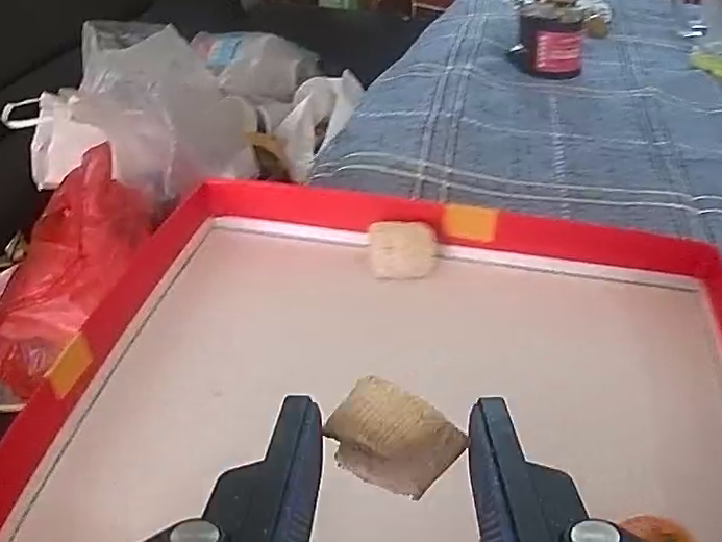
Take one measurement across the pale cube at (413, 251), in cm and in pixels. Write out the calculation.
Physical span ≈ 3.3 cm
Endpoints: (366, 251), (441, 251)
Span in the image = 441 - 366 = 75 px
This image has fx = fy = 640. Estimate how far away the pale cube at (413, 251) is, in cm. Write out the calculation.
Depth = focal length × physical span / span in the image = 640 × 3.3 / 75 = 28.2 cm
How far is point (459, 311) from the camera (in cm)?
27.6
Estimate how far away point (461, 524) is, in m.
0.191
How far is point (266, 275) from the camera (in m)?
0.289
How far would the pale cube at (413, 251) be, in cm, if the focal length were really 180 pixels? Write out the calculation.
Depth = focal length × physical span / span in the image = 180 × 3.3 / 75 = 7.9 cm
